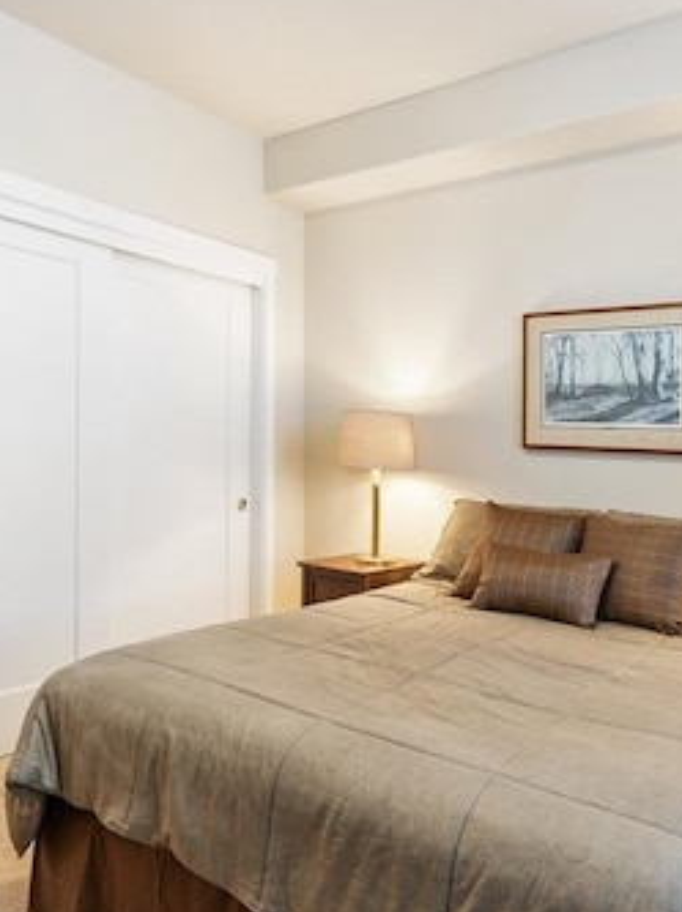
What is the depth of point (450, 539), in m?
3.148
